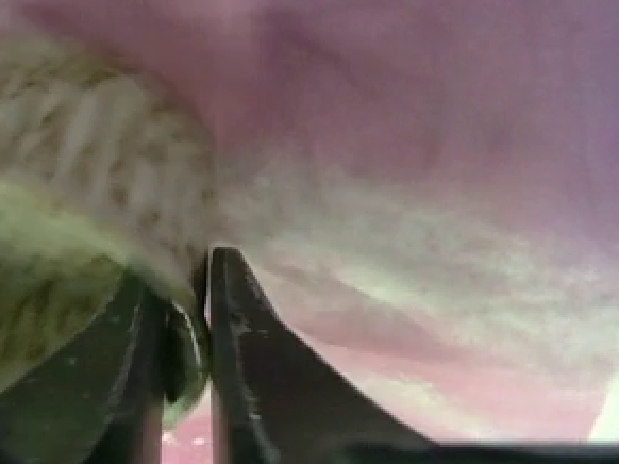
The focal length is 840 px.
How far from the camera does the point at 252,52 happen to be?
12.4cm

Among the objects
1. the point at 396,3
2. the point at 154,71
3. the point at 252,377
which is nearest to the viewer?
the point at 252,377

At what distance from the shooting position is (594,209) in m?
0.126

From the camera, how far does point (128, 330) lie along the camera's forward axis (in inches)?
4.06

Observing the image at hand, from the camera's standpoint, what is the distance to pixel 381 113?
125mm

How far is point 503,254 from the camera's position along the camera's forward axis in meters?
0.138

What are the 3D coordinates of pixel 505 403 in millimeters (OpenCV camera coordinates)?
(36, 32, 165)

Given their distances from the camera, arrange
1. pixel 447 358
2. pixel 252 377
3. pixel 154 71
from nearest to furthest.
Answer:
pixel 252 377 → pixel 154 71 → pixel 447 358

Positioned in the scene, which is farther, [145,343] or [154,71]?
[154,71]

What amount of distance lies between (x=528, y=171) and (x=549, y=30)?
0.024 m

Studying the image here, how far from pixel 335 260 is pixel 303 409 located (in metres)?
0.068

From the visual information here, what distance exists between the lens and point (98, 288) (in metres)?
0.162

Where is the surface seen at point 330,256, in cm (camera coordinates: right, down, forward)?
(0.3, 0.4, 14.9)

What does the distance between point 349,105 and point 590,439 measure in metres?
0.085

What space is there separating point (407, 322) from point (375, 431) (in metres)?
0.077

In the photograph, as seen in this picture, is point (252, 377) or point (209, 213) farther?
point (209, 213)

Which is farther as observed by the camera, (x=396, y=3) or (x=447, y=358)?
(x=447, y=358)

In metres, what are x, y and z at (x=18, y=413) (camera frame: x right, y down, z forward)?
(-0.028, 0.017, 0.078)

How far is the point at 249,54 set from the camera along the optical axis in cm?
12.4

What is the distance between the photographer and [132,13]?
0.125 metres

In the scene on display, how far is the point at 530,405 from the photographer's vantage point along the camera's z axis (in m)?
0.163

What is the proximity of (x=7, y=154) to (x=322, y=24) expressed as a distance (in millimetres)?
48
